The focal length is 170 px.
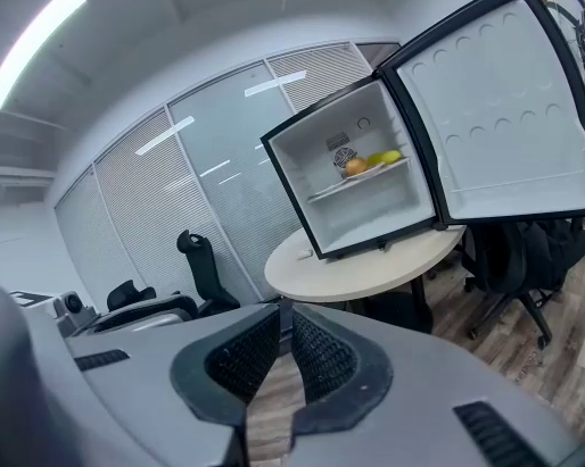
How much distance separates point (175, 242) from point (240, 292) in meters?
0.77

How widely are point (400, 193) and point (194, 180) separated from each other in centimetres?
153.9

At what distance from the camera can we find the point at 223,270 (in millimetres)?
1499

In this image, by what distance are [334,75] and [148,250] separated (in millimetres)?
2596

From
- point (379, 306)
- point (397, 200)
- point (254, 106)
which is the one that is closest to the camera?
point (397, 200)

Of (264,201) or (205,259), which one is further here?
(264,201)

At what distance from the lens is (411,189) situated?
50.6 centimetres

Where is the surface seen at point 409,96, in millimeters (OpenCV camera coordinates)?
(273, -313, 281)

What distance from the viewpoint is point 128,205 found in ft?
4.19

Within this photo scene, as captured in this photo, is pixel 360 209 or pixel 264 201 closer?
pixel 360 209

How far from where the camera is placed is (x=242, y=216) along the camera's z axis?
4.773ft

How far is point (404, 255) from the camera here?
1.364 ft

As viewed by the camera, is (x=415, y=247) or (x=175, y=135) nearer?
(x=415, y=247)

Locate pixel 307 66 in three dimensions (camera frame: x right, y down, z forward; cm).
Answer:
(17.3, -171.8, 131.0)

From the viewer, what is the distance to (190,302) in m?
0.13

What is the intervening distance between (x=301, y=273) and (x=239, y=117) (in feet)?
4.88

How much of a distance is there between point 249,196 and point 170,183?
772 millimetres

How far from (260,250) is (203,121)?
132.8cm

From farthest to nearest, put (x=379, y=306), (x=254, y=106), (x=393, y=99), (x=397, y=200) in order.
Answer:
(x=254, y=106)
(x=379, y=306)
(x=397, y=200)
(x=393, y=99)

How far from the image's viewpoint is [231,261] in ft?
4.93

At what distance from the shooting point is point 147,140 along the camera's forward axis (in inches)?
48.03

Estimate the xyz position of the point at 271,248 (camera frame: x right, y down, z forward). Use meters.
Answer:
(-0.188, 0.134, 1.523)

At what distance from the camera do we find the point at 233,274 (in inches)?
59.83
